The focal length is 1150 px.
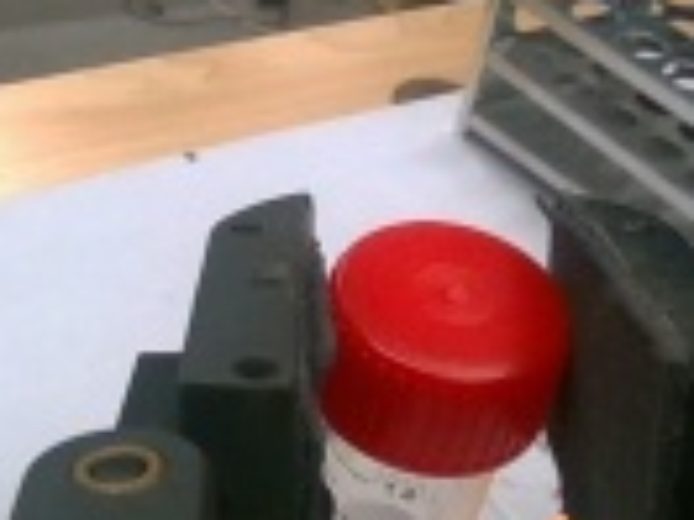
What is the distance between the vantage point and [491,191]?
457 millimetres

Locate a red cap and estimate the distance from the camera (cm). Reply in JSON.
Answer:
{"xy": [449, 338], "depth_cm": 9.9}

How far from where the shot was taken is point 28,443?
31.8 centimetres

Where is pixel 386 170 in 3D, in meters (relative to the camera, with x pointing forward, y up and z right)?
(0.458, 0.035, 0.015)

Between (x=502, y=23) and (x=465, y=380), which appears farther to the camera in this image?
(x=502, y=23)

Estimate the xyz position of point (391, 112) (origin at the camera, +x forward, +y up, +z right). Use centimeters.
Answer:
(49.3, 6.3, 1.9)

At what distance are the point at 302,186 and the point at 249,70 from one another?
125 mm

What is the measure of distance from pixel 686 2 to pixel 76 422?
0.287 metres

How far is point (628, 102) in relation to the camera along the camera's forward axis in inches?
16.95

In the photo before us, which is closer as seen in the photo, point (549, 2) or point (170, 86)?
point (549, 2)

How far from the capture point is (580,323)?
0.101 metres

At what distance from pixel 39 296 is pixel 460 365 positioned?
11.41 inches

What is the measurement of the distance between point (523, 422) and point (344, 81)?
0.460 metres

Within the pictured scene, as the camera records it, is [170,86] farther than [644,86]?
Yes

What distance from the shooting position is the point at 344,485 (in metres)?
0.105

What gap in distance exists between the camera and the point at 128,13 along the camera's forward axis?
2019 mm

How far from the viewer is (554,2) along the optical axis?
0.433 metres

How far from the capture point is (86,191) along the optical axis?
41.2 centimetres
